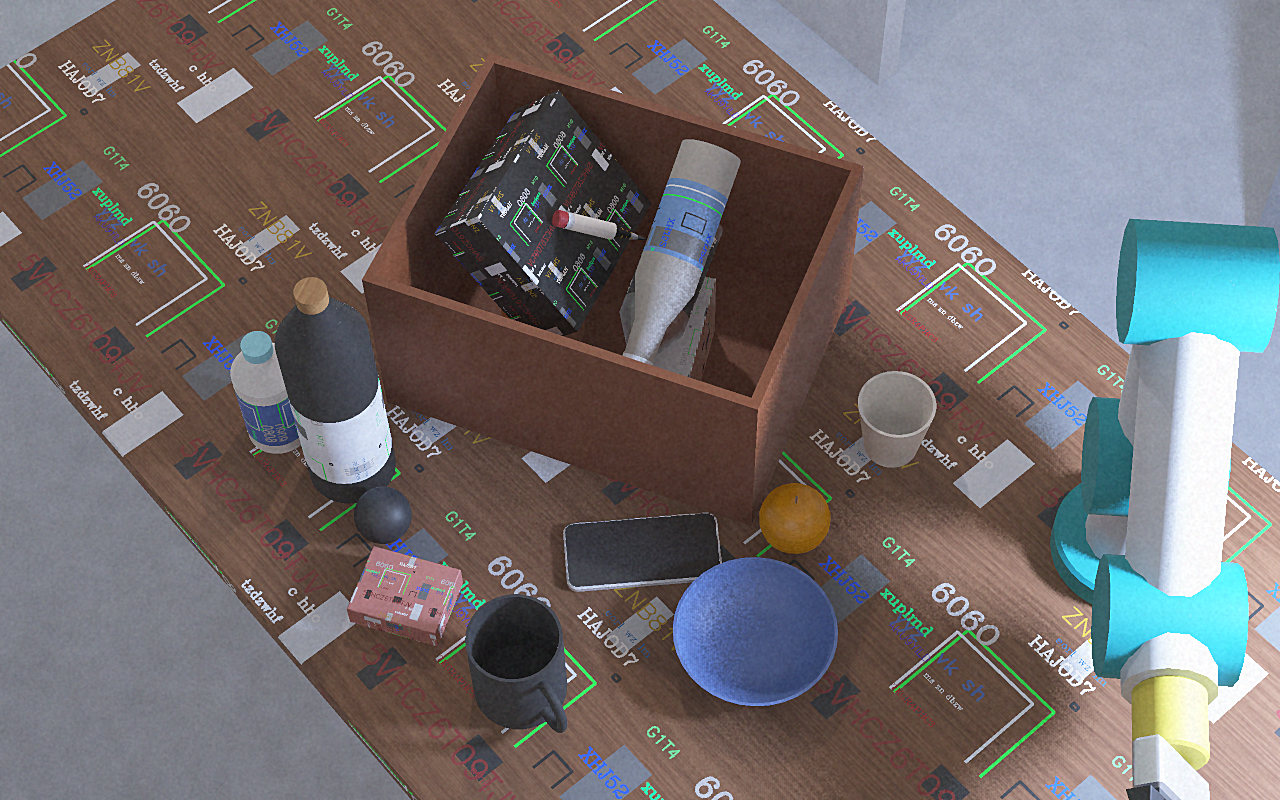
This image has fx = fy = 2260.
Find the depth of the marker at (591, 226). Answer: approx. 220cm
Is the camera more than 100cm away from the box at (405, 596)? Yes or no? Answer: yes
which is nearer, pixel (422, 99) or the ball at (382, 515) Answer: the ball at (382, 515)
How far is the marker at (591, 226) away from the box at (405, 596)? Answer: approx. 40cm
